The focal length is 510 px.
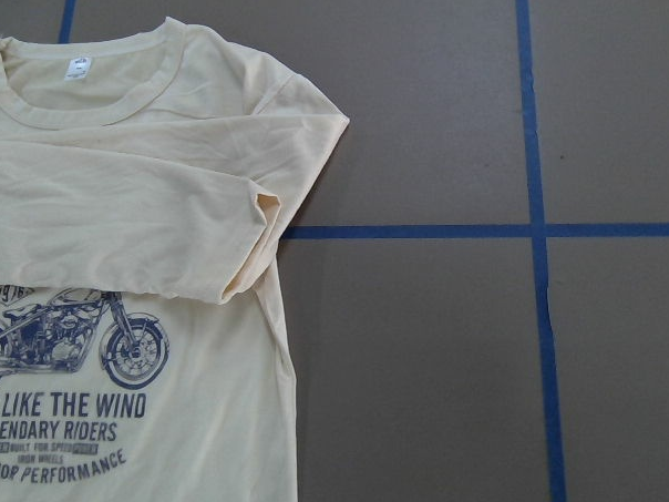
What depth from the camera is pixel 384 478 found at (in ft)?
1.105

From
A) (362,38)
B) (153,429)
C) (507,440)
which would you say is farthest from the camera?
(362,38)

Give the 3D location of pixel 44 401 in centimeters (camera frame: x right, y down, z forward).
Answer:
(-21.0, 10.9, 36.9)

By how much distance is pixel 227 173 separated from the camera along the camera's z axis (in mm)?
400

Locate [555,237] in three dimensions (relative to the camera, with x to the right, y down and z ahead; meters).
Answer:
(0.157, -0.009, 0.366)

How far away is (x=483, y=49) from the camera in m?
0.410

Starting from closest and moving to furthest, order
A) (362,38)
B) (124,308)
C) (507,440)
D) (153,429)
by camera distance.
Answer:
(507,440) < (153,429) < (124,308) < (362,38)

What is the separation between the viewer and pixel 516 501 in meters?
0.325

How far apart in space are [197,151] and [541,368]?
0.302 m

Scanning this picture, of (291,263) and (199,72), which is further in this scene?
(199,72)

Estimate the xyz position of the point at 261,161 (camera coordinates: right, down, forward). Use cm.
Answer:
(-5.5, -6.9, 39.1)

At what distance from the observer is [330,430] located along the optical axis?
0.348 metres

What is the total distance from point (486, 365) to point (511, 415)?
0.115 feet

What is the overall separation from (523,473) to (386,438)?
90mm

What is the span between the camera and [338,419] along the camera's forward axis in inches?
13.76

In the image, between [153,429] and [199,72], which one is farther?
[199,72]

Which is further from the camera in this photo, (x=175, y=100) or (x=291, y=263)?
(x=175, y=100)

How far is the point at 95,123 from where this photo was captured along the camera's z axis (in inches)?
17.01

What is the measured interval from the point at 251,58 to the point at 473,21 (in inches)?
7.19

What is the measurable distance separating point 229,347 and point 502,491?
20.6 centimetres

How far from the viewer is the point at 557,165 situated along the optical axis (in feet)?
1.243

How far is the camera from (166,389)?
14.40 inches

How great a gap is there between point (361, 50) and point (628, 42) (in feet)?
0.681
